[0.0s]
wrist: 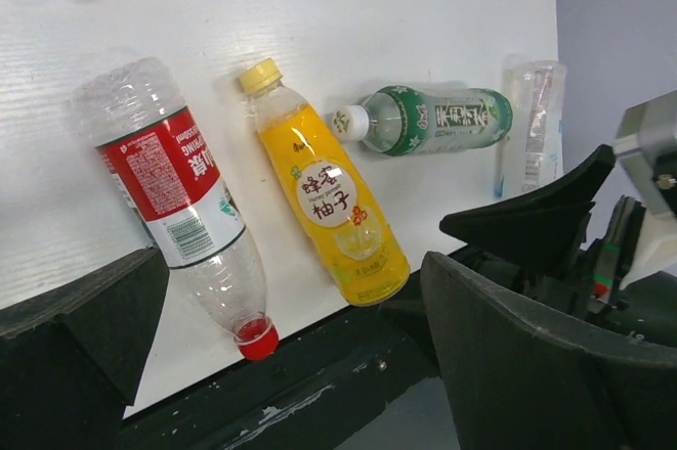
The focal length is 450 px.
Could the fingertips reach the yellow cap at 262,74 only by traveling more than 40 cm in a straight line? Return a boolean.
false

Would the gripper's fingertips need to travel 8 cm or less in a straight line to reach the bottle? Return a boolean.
false

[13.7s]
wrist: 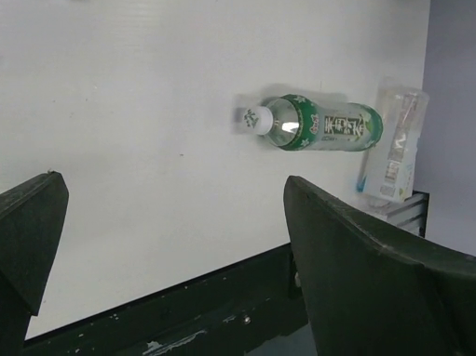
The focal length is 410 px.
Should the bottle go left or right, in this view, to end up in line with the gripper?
left

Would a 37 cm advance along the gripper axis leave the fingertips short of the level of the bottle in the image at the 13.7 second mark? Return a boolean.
false

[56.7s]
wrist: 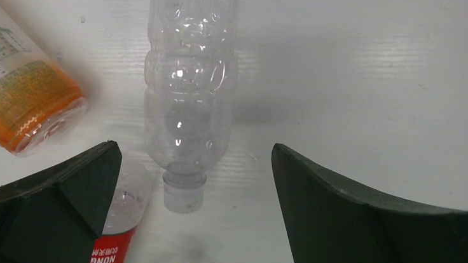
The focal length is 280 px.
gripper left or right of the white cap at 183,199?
right

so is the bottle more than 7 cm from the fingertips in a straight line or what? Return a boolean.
true

